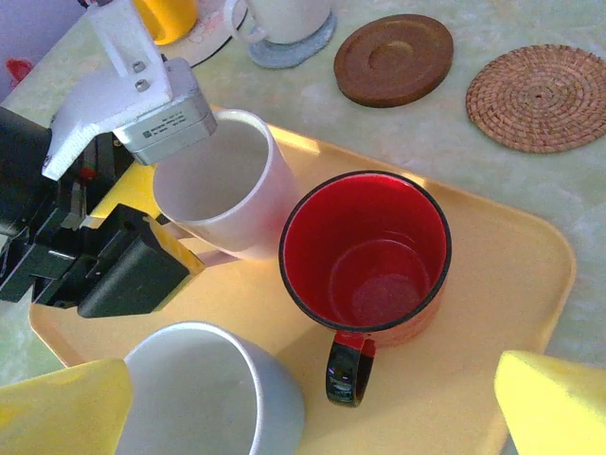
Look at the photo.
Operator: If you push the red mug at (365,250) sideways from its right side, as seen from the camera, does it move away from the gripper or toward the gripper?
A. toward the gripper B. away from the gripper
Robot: A
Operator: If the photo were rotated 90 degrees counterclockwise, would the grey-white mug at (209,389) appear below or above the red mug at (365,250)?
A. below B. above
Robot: A
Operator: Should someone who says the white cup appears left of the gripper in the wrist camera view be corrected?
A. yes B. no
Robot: B
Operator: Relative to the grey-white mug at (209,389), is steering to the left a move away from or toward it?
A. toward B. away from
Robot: A
